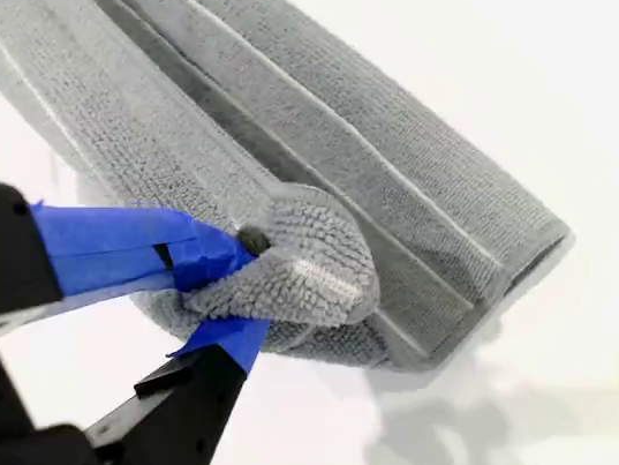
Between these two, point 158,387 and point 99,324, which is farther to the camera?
point 99,324

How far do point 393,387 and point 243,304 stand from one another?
0.126 metres

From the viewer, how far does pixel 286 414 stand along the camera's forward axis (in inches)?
10.23

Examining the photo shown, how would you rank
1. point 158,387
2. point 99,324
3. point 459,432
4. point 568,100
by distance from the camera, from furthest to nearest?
1. point 99,324
2. point 459,432
3. point 568,100
4. point 158,387

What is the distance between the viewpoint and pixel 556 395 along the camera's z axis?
0.185m

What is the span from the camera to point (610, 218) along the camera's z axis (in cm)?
16.6

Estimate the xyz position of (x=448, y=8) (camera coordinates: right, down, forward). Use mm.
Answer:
(50, -80, 185)

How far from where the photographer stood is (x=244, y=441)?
0.925 feet

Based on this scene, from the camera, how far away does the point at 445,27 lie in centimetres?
18.6

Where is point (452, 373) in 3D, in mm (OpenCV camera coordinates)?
(56, 55, 205)

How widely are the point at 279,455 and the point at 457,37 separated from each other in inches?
8.33

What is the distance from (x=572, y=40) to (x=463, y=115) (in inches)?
1.59

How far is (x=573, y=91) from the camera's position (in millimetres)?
167

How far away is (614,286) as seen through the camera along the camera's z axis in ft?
0.553

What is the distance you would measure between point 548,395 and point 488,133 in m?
0.095

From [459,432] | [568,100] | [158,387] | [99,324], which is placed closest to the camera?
[158,387]

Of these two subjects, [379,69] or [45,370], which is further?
[45,370]

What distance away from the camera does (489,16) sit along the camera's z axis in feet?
0.582

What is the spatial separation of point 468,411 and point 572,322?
0.177 feet

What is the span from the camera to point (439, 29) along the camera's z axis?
0.188 m

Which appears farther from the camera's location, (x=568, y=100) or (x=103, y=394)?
(x=103, y=394)

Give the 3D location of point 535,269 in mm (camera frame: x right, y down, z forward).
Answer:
(78, 13, 181)

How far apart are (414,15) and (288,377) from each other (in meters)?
0.170
